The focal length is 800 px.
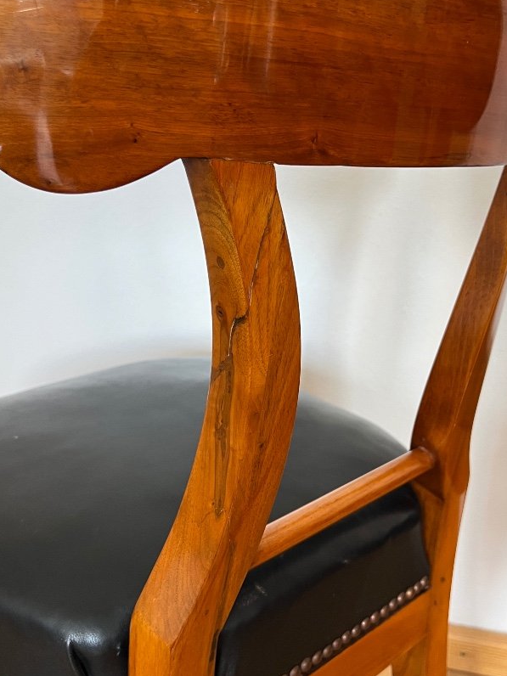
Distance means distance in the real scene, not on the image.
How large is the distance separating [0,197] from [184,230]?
0.96 feet

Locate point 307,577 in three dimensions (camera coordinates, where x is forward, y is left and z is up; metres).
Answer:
(0.58, -0.04, -0.17)

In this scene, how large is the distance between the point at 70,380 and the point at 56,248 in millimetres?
390

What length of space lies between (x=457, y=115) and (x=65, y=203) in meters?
0.80

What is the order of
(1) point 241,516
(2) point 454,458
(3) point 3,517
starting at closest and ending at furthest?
1. (1) point 241,516
2. (3) point 3,517
3. (2) point 454,458

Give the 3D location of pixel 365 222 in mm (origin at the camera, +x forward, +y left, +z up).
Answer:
(1035, -146, 151)

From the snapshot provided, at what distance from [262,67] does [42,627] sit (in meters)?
0.37

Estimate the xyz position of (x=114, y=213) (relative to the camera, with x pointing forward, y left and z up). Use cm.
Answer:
(113, 19, 17)

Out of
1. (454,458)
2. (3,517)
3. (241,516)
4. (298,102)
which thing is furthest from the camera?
(454,458)

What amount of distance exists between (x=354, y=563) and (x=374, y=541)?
30mm

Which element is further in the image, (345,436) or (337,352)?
(337,352)

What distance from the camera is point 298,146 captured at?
15.7 inches

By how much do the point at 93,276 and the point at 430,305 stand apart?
0.48 meters

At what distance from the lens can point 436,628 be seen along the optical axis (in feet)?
2.42

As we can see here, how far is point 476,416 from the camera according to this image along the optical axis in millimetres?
1093

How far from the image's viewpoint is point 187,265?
111cm

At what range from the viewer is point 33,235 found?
1178mm

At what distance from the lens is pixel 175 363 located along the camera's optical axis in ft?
2.94

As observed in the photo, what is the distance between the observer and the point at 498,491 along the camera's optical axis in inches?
43.9

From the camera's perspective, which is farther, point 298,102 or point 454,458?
point 454,458

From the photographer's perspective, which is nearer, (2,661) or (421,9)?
(421,9)

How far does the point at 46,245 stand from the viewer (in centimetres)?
118

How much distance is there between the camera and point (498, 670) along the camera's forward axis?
3.90 ft
